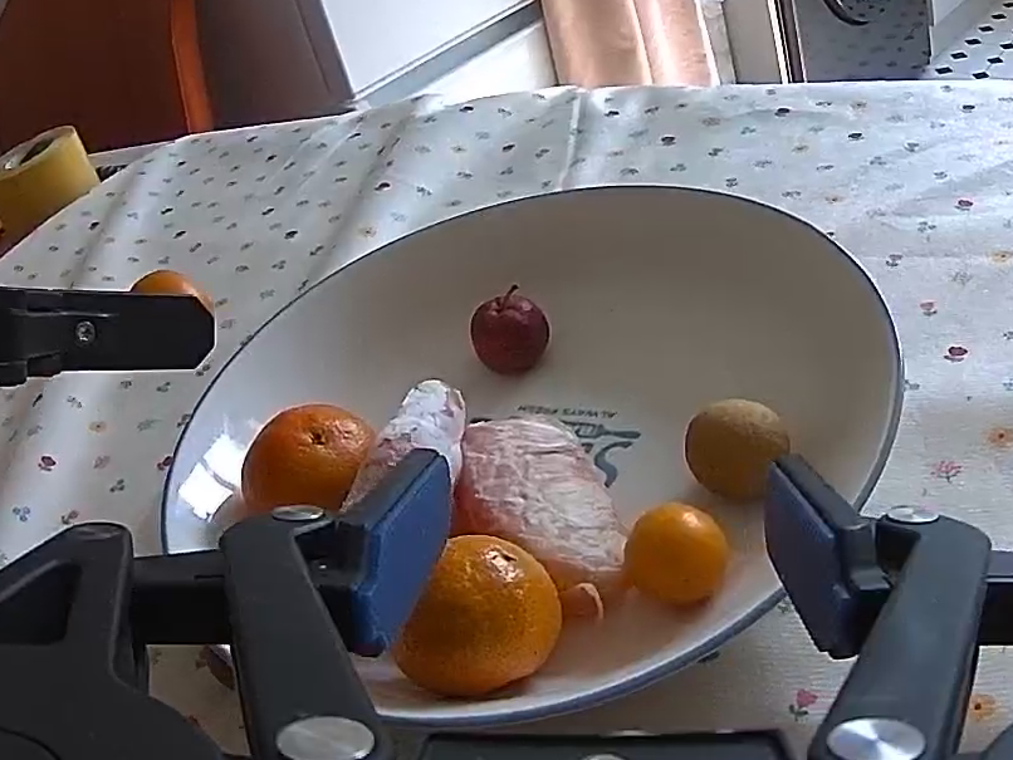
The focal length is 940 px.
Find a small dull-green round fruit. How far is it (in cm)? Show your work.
Position in the image: (737, 450)
Endpoints: (711, 491), (756, 402)
Apparent size = √((756 - 711)² + (491 - 402)²) = 100 px
Physical size ≈ 2.6 cm
Depth = focal length · physical size / apparent size = 940 · 2.6 / 100 = 24.4 cm
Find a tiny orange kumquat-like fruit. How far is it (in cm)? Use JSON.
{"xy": [676, 554], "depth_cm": 20.8}
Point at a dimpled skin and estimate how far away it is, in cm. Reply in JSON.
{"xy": [478, 616], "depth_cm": 18.6}
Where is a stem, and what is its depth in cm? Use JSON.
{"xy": [512, 294], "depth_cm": 31.3}
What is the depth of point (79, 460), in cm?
32.7
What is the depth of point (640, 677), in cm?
16.6
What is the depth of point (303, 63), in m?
1.105
